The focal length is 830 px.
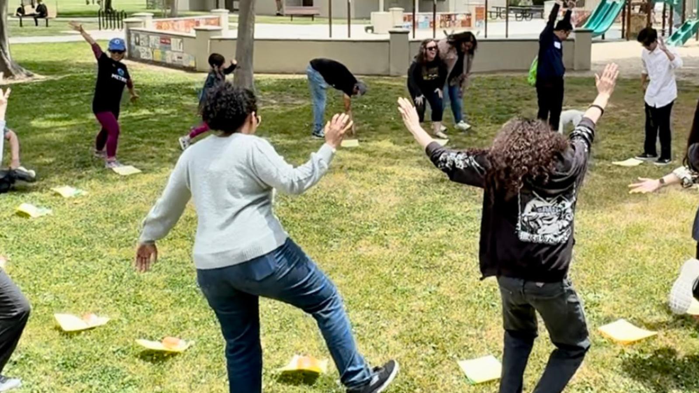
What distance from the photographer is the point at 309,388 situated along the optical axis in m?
4.32

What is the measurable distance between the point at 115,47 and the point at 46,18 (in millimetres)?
31577

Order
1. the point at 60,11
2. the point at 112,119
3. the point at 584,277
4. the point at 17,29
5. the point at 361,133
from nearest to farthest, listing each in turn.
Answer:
the point at 584,277 → the point at 112,119 → the point at 361,133 → the point at 17,29 → the point at 60,11

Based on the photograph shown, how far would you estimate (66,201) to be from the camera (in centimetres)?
826

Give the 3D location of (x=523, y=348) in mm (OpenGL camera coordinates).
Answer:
(772, -677, -3684)

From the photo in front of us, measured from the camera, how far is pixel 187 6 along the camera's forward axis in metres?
55.3

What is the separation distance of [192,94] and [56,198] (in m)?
7.76

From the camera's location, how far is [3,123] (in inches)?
168

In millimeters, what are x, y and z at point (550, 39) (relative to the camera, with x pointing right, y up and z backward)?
(2439, 1903, -10062)

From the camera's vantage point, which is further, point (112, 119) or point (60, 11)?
point (60, 11)

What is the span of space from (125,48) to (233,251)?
21.8ft

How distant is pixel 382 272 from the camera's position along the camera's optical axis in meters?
6.12

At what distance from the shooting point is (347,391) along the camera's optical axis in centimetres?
395

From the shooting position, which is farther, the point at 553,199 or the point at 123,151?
the point at 123,151

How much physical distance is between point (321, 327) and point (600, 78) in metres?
1.75

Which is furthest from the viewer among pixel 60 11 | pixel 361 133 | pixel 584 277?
pixel 60 11

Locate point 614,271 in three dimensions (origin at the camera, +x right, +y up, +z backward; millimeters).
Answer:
(1922, -547, -6008)

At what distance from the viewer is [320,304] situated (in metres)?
3.69

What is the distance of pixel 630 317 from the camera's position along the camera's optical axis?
5180 mm

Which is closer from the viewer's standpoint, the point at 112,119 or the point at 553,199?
the point at 553,199

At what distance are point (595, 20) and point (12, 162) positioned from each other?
25.6 meters

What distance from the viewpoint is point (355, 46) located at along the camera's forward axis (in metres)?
19.0

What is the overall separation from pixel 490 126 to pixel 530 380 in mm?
8022
